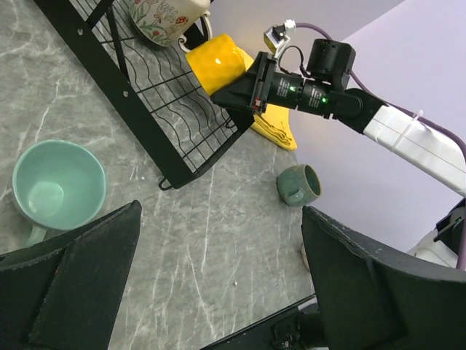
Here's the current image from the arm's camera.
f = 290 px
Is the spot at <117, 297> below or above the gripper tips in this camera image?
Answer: Below.
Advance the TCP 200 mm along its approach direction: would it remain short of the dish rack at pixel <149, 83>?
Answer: yes
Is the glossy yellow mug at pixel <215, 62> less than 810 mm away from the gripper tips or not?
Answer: yes
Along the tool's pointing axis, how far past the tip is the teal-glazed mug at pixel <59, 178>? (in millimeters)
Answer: Approx. 122 mm.
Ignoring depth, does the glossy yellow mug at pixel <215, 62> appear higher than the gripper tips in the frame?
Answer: Yes.
